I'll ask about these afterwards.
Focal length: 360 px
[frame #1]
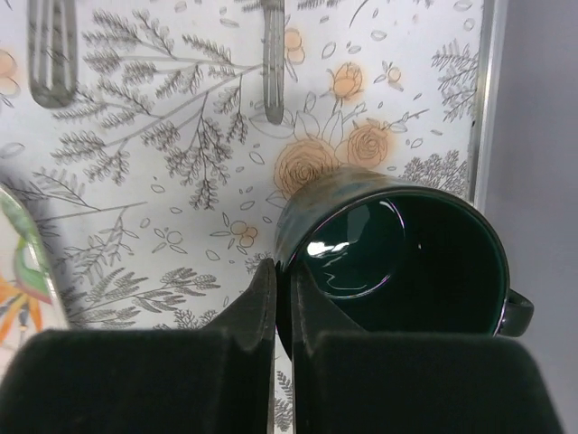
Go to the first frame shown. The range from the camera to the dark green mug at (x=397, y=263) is 21 centimeters.
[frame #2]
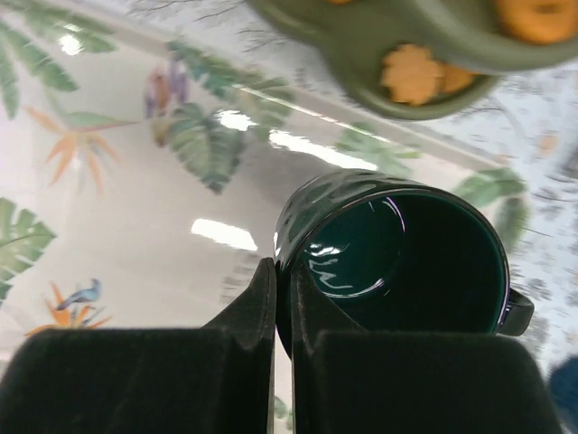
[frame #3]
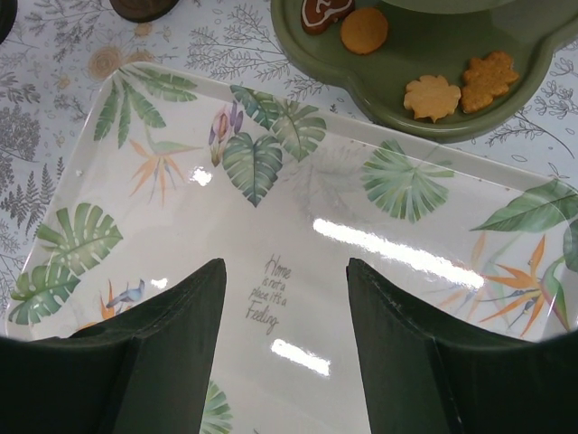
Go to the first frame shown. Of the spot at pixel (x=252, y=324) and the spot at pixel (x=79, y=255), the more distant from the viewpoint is the spot at pixel (x=79, y=255).
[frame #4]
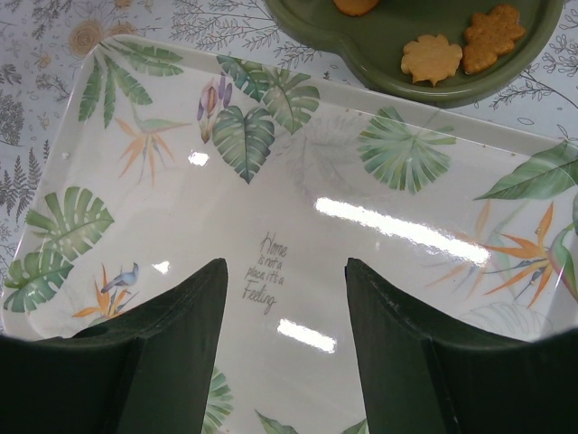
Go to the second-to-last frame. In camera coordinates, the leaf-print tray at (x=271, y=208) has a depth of 31 centimeters.
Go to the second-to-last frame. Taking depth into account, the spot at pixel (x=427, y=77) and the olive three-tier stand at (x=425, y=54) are 3 centimeters apart.
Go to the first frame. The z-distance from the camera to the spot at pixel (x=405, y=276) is 20 centimeters.
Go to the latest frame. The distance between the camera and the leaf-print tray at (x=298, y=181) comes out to 29 centimeters.
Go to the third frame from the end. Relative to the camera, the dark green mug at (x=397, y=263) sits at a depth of 21 centimeters.
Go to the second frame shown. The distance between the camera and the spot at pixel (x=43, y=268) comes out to 28 centimeters.
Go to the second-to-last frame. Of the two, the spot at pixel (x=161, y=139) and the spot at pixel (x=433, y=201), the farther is the spot at pixel (x=161, y=139).
